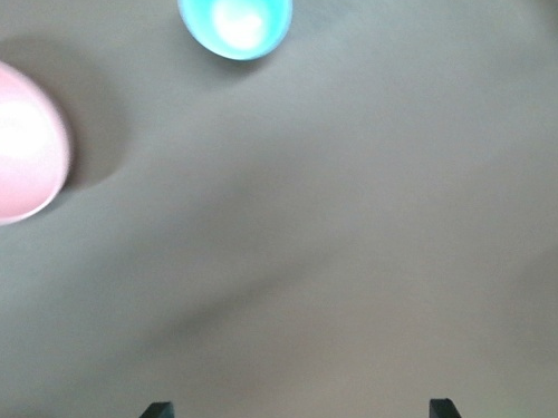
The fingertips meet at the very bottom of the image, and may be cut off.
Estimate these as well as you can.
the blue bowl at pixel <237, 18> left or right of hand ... left
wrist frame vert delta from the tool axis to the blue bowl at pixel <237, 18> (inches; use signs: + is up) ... 9.3
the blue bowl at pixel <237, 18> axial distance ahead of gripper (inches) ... 9.5
